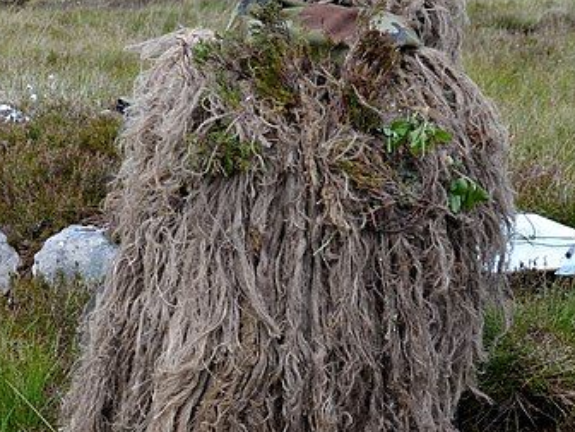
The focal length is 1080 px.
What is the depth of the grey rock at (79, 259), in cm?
502.7
